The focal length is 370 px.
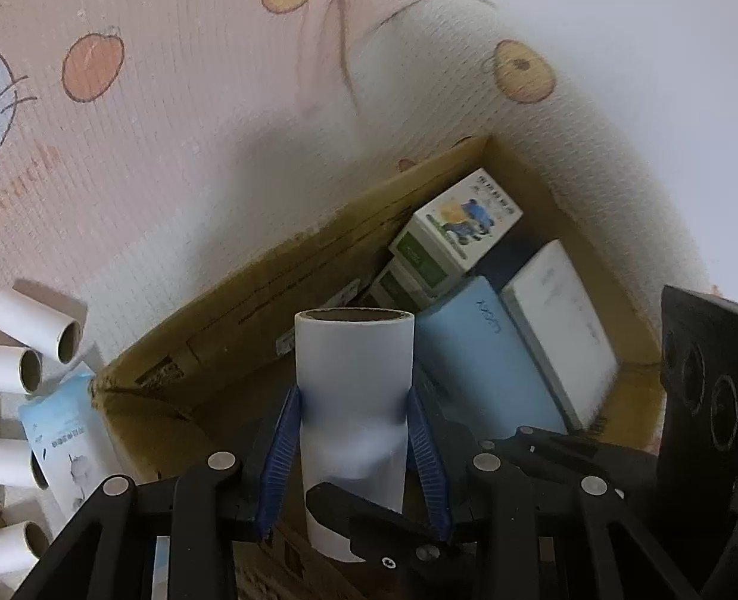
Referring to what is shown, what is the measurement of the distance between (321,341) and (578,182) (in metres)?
0.223

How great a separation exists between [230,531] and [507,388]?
0.665 ft

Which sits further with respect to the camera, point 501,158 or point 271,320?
point 501,158

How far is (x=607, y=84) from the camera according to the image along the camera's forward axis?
0.731 ft

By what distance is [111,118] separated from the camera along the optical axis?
0.815 ft

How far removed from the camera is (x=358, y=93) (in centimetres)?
32.5

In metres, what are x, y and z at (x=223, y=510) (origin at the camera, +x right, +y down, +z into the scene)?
(-0.031, 0.046, 0.066)

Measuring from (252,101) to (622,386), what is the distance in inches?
17.59

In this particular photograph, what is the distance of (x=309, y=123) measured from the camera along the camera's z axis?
381 mm

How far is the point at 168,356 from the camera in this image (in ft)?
0.454

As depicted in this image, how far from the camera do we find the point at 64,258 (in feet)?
0.882

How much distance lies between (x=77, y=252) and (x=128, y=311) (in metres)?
0.088

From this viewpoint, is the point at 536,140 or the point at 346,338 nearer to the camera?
the point at 346,338

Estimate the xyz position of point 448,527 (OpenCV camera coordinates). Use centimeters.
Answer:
(1.7, 4.9, 6.6)

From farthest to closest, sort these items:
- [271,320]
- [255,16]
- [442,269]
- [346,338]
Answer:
[255,16], [442,269], [271,320], [346,338]

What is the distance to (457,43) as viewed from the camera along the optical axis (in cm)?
23.1

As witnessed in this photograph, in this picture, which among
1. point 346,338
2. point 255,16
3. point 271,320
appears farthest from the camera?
point 255,16

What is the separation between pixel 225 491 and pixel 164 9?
1.203 feet

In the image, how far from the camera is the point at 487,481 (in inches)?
2.85

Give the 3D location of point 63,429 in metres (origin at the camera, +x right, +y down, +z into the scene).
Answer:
(-0.245, 0.106, 0.204)

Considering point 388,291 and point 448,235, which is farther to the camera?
point 388,291

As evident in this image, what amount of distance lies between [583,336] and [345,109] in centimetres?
32.1

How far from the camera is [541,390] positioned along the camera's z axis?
9.15 inches
